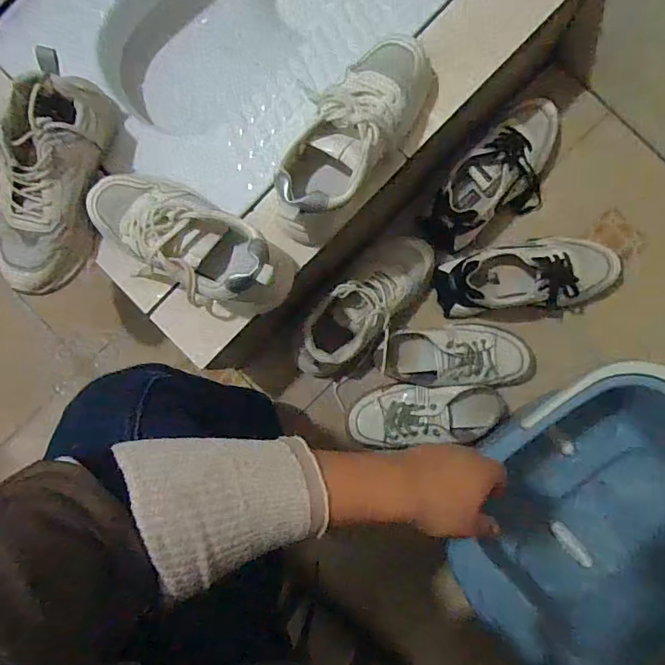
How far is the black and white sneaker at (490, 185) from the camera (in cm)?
73.4
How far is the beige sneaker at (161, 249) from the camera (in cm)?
55.5
